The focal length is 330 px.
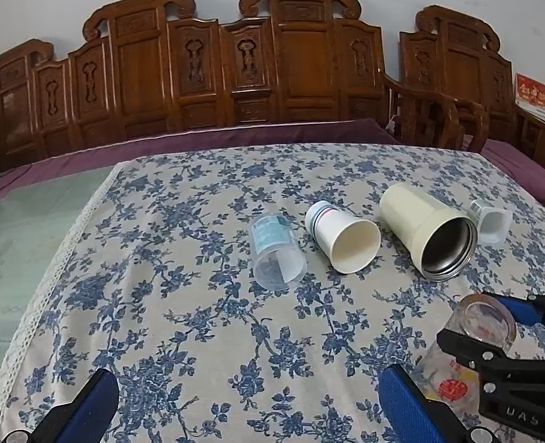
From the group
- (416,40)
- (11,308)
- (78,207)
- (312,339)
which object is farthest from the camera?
(416,40)

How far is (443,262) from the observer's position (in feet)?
1.257

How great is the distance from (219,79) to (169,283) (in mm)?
1155

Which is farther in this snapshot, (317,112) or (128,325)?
(317,112)

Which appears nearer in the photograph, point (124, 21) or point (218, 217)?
point (218, 217)

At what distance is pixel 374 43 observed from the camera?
4.164 ft

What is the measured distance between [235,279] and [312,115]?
3.746 ft

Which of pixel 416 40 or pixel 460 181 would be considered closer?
pixel 460 181

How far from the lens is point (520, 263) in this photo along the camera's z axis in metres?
0.401

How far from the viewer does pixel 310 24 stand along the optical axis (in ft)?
4.049

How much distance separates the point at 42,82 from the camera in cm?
119.1

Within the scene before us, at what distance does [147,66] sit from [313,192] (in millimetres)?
1118

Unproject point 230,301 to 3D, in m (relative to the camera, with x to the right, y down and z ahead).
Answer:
(-0.047, 0.088, 0.349)

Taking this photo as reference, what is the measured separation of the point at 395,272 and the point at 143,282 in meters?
0.316

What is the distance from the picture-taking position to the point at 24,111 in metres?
1.221

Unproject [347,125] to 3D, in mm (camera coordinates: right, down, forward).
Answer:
(309, -398, 1272)

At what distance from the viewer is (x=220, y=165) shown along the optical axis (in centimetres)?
66.3

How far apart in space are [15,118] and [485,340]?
1.905 m

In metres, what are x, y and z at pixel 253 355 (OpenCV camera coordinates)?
(-0.017, 0.126, 0.289)

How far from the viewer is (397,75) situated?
4.554 feet

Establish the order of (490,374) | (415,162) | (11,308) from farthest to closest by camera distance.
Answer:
(415,162)
(11,308)
(490,374)

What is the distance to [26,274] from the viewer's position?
39.6 cm

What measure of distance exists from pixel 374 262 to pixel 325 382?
0.188m
